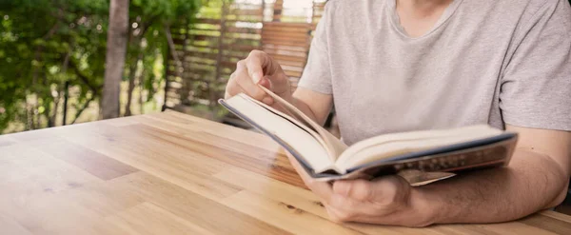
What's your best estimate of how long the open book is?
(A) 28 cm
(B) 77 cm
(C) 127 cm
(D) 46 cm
A
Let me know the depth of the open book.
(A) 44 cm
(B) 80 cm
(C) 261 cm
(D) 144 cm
A
